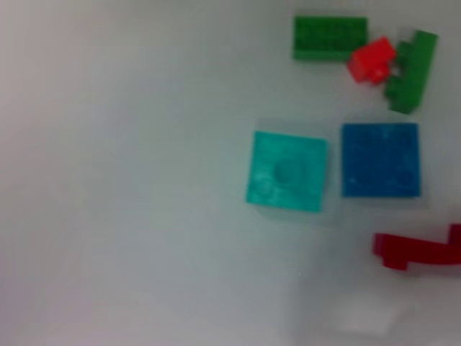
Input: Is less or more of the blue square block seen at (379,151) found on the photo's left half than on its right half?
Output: less
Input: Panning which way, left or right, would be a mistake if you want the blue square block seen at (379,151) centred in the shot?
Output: left
